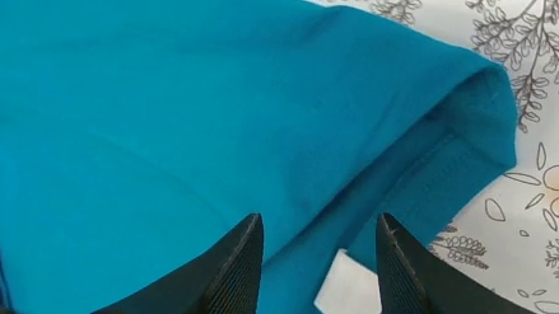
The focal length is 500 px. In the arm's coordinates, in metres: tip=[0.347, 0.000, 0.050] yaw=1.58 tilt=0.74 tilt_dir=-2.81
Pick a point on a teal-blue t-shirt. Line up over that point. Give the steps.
Teal-blue t-shirt: at (120, 101)
Where the gripper would land: (340, 202)
Gap right in the picture: about -0.087 m
Gap up in the picture: about 0.034 m
Picture right, in the arm's axes = (cos(yaw), sin(yaw)) = (cos(1.58), sin(1.58)) = (-0.009, 1.000)
Picture up, in the arm's axes = (-sin(yaw), cos(yaw)) = (-1.000, -0.009)
Move = gap right * picture right + gap up * picture up = -0.087 * (-0.009, 1.000) + 0.034 * (-1.000, -0.009) = (-0.033, -0.087) m
Goal = tip + move = (0.347, 0.000) + (-0.033, -0.087) = (0.314, -0.087) m
Distance to move = sqrt((-0.033)^2 + (-0.087)^2) = 0.093 m
Lined up before the move (within 0.02 m)? 0.093 >= 0.02, so no
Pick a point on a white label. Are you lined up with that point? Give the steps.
White label: at (349, 300)
Where the gripper would land: (340, 202)
Gap right in the picture: about 0.004 m
Gap up in the picture: about -0.037 m
Picture right, in the arm's axes = (cos(yaw), sin(yaw)) = (cos(1.58), sin(1.58)) = (-0.009, 1.000)
Picture up, in the arm's axes = (-sin(yaw), cos(yaw)) = (-1.000, -0.009)
Move = gap right * picture right + gap up * picture up = 0.004 * (-0.009, 1.000) + (-0.037) * (-1.000, -0.009) = (0.037, 0.004) m
Goal = tip + move = (0.347, 0.000) + (0.037, 0.004) = (0.384, 0.004) m
Distance to move = sqrt(0.037^2 + 0.004^2) = 0.037 m
Lined up (within 0.02 m)? 0.037 >= 0.02, so no
